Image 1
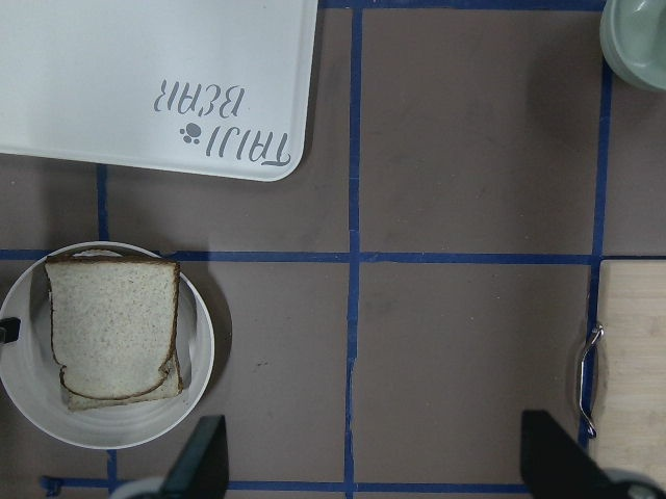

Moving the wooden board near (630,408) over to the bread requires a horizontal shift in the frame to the left.
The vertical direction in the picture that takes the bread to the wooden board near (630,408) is down.
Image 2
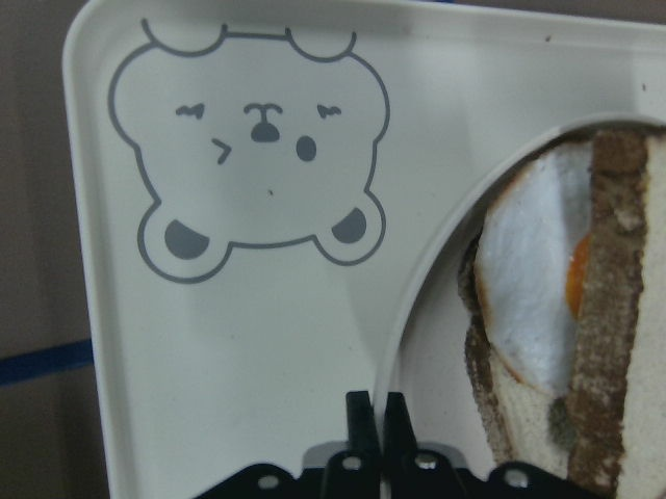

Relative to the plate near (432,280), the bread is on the right in the image.
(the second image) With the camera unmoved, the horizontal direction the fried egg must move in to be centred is left.
